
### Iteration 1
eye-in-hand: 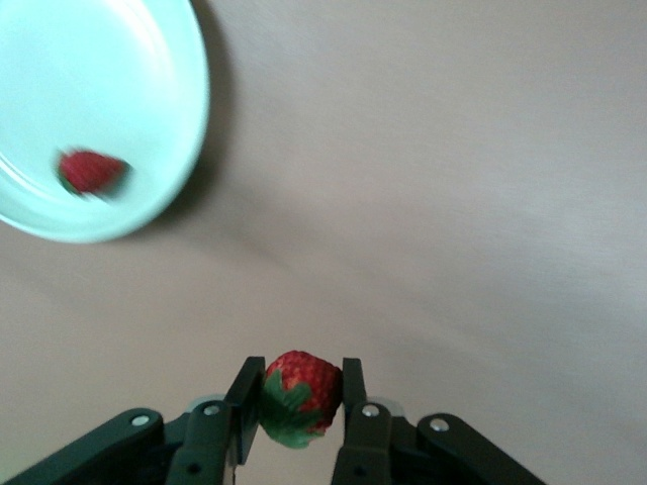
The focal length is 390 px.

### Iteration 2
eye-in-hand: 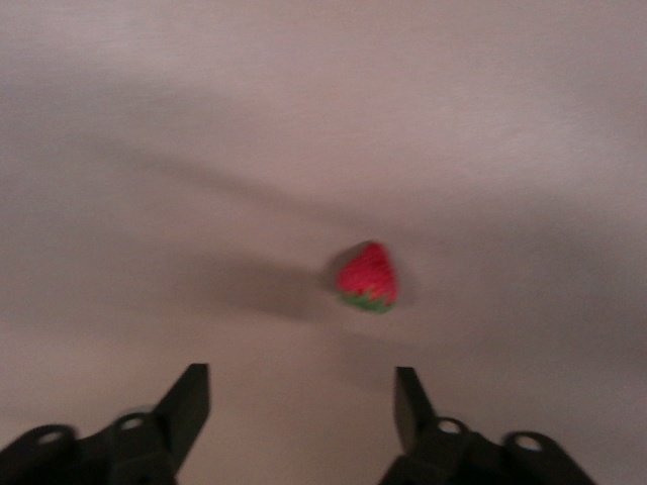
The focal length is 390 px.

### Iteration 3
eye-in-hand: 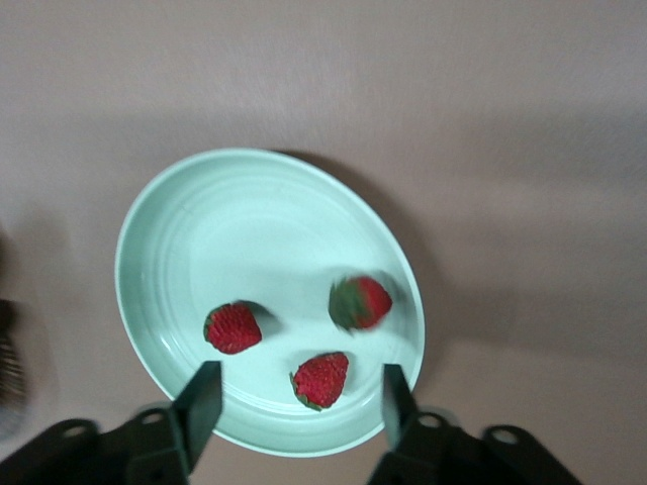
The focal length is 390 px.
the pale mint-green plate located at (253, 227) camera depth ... 23.9 cm.
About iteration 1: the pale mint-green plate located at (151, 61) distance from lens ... 23.7 cm.
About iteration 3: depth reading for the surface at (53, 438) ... 10.1 cm.
